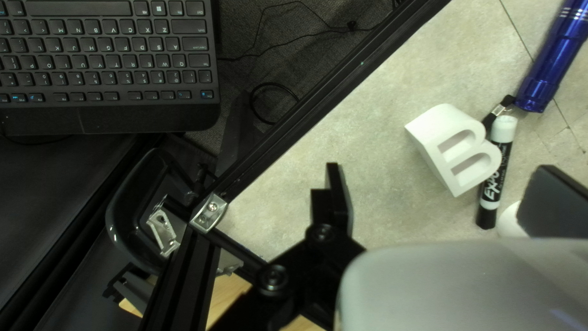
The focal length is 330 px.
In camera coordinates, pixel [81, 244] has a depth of 0.567m.
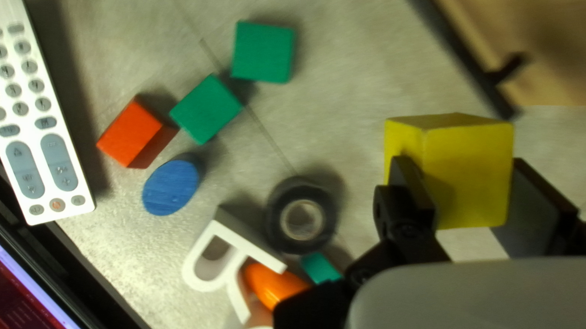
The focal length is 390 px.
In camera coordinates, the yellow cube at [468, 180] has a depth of 0.143m.
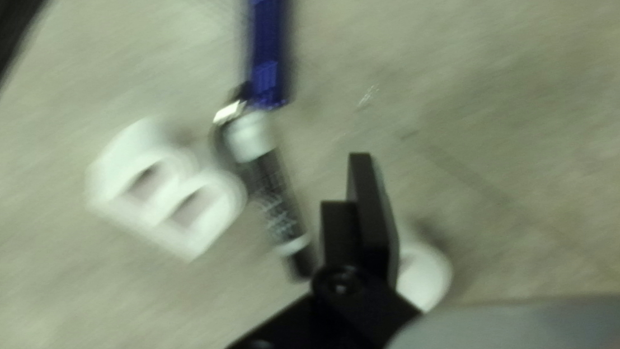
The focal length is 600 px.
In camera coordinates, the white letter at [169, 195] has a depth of 0.303m.
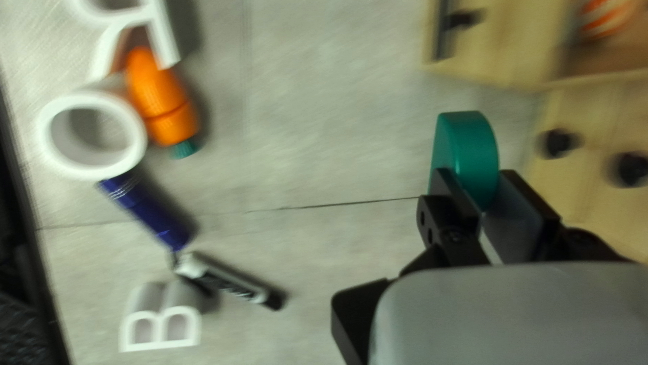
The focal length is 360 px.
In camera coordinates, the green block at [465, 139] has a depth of 0.149m.
